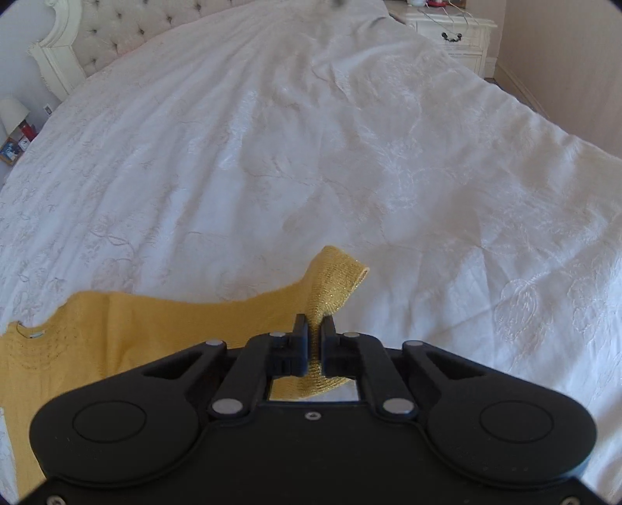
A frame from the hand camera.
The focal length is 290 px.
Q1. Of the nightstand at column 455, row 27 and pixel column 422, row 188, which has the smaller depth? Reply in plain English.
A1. It looks like pixel column 422, row 188 is nearer.

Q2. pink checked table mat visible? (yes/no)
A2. no

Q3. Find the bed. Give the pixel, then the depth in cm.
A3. column 350, row 155, 36.1 centimetres

